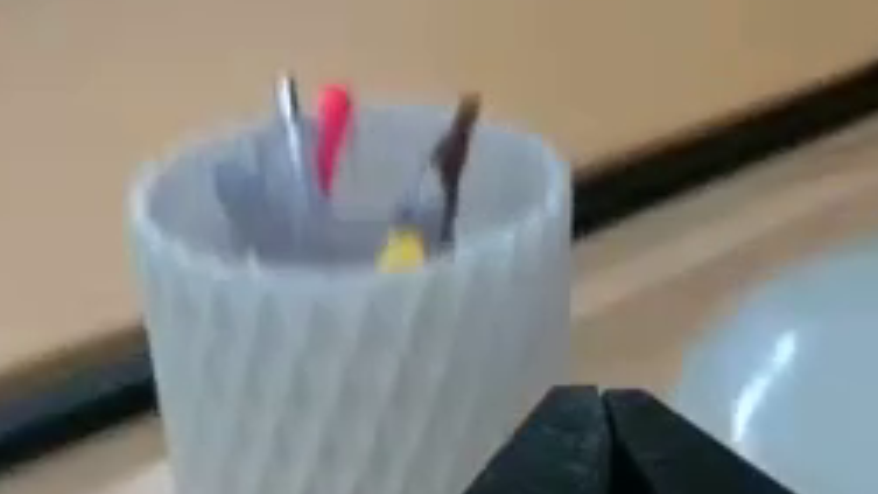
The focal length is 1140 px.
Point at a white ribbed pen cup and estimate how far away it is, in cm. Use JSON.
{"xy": [355, 376], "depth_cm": 26.6}
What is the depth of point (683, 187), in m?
0.59
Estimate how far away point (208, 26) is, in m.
0.92
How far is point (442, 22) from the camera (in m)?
0.91
